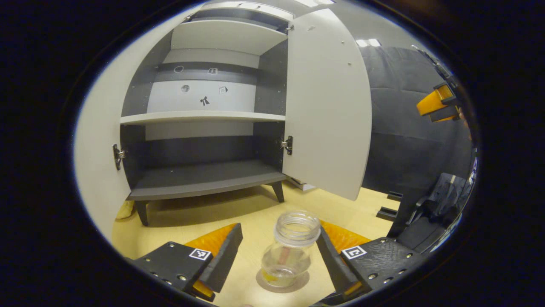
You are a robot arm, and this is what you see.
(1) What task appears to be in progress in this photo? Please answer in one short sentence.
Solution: A gripper appears to be handling a clear jar in front of a cabinet, possibly to place it inside.
(2) Let me know the depth of the surface at x=345, y=137. In cm, please. Digits only.
Solution: 26.9
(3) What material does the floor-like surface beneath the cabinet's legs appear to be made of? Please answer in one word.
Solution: Wood
(4) The spot at pixel x=255, y=213 is how far from the cabinet at pixel x=204, y=117 (cm)? Digits only.
Solution: 37.5
(5) Camera distance of the spot at pixel x=255, y=213 (cm)? Digits only.
Solution: 42.6
(6) Is distance camera to the cabinet at pixel x=204, y=117 smaller than 70 cm?
Solution: Yep.
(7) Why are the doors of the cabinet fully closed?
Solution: They are not closed; they are open.
